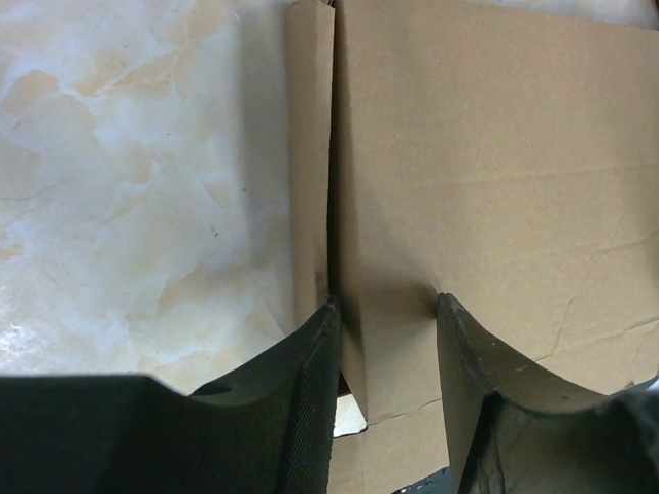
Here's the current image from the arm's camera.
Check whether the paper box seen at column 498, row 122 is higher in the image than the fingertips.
Yes.
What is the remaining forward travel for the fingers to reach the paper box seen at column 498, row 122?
The approach depth from the fingertips to the paper box seen at column 498, row 122 is about 4.8 cm.
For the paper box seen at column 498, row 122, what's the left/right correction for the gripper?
The side offset from the fingertips to the paper box seen at column 498, row 122 works out to 3.6 cm right.
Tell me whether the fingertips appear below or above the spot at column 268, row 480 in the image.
The fingertips appear above the spot at column 268, row 480 in the image.
